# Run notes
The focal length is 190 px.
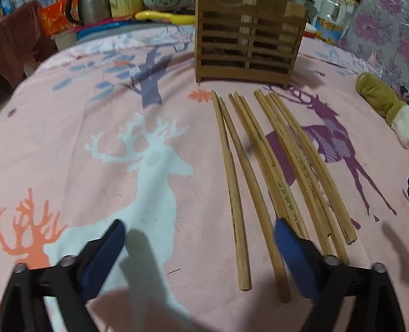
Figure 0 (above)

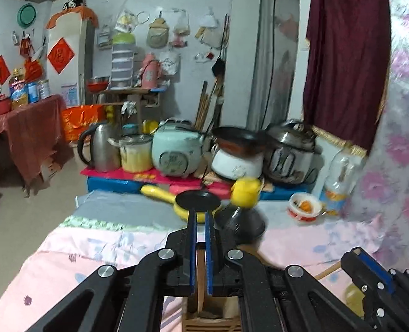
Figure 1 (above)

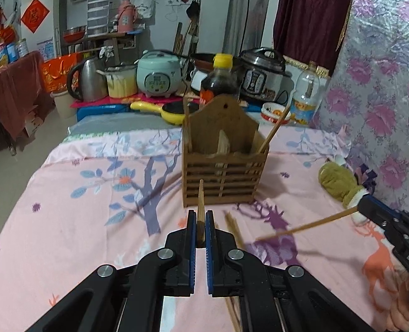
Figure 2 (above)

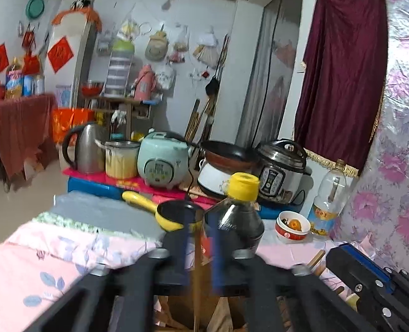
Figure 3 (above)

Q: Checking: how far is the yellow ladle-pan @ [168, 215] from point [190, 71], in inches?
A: 76.2
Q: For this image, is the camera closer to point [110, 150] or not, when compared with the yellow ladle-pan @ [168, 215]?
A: nope
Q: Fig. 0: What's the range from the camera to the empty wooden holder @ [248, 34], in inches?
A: 7.8
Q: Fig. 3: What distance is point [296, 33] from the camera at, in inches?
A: 71.6
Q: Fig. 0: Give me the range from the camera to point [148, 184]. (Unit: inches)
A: 5.8
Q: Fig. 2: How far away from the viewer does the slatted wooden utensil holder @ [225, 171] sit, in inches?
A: 12.9
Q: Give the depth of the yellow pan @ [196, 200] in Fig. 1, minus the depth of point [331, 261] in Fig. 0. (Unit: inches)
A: 21.7
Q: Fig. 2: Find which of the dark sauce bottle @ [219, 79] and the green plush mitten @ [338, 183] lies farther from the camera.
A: green plush mitten
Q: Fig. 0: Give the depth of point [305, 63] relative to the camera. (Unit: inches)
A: 13.4
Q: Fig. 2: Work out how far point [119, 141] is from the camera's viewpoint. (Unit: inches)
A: 20.4
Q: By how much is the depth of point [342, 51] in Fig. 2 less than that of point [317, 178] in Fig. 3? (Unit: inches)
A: 11.9
